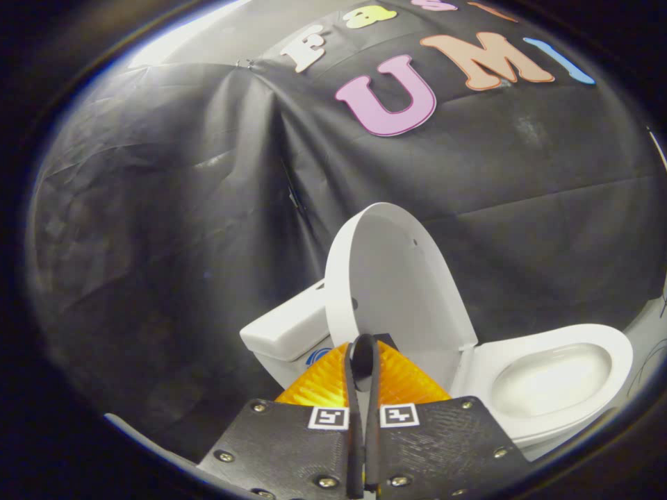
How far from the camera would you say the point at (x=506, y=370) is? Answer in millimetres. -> 309
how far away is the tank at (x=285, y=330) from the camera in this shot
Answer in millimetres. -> 228
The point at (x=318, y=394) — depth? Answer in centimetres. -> 8.4
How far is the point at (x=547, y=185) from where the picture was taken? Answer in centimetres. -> 38.0
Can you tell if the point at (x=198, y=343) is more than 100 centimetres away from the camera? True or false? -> false
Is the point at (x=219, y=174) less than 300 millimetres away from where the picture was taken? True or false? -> false
